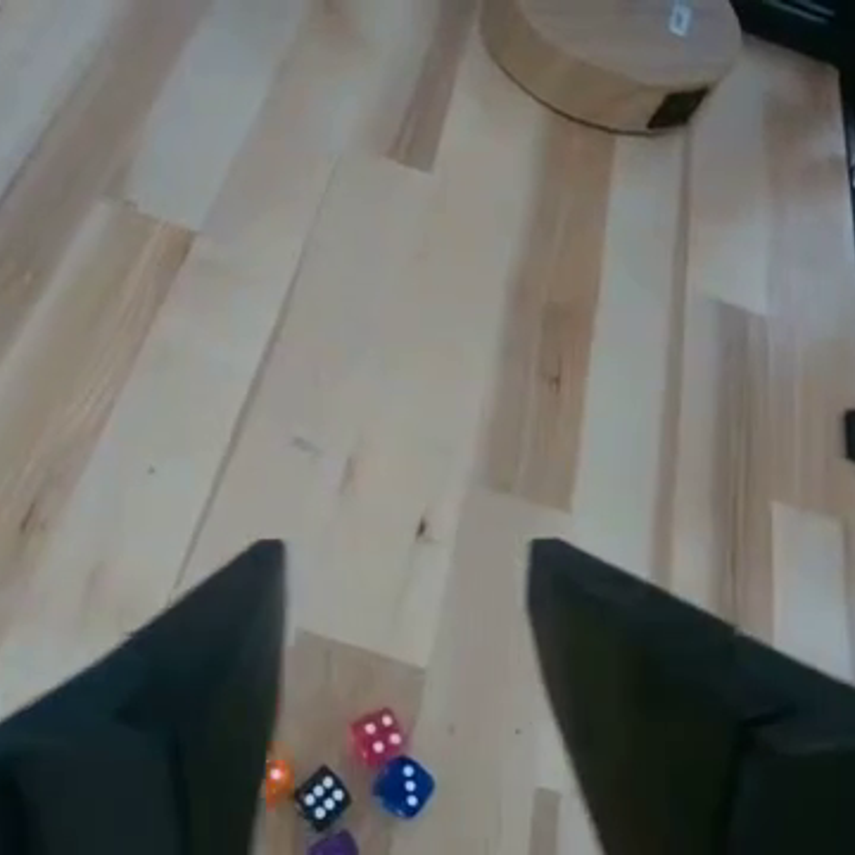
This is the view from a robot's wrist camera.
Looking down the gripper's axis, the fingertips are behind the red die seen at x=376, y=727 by 9.5 centimetres.
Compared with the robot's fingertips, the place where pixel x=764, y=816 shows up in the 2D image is lower.
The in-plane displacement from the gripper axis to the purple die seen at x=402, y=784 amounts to 0.6 centimetres right and 12.2 centimetres down.
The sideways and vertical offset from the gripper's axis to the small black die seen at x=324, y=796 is 1.7 centimetres left and 12.0 centimetres down.
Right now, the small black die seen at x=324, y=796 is 14.4 centimetres from the gripper tips.
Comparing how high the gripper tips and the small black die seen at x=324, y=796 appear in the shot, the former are higher.
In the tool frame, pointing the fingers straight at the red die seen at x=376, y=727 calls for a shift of 0.1 centimetres left and 11.0 centimetres down.
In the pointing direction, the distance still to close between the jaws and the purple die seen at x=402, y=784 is 8.4 centimetres.
